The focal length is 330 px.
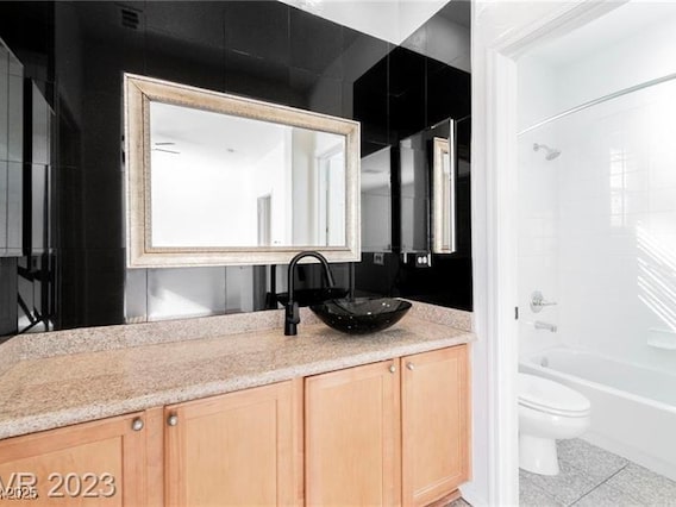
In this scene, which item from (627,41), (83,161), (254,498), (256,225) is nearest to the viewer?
(254,498)

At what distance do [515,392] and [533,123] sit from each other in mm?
2174

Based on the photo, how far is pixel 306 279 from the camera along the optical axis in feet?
5.91

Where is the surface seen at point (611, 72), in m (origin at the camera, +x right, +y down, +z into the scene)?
(2.06, -1.36, 2.35)

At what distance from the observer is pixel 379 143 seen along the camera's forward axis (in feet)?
6.61

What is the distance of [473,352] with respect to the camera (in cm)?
154

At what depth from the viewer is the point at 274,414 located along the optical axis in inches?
43.5

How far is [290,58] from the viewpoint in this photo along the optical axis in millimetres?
1749

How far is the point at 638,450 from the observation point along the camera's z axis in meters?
1.79

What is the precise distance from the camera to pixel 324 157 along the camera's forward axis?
1.86 m

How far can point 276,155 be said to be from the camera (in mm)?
1718

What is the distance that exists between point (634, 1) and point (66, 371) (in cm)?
345

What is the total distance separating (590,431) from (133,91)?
3144 mm

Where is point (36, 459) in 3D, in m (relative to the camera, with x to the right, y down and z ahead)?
(-0.75, 0.51, 0.84)

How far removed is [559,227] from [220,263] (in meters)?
2.71

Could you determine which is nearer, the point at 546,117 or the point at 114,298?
the point at 114,298

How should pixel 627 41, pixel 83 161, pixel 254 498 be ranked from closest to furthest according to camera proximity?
pixel 254 498
pixel 83 161
pixel 627 41

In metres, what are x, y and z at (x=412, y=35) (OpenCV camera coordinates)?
(0.46, -1.34, 1.99)

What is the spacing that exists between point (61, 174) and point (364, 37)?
173cm

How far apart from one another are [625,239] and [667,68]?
1.17 meters

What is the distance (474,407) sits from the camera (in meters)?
1.54

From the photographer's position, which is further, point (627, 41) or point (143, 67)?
point (627, 41)
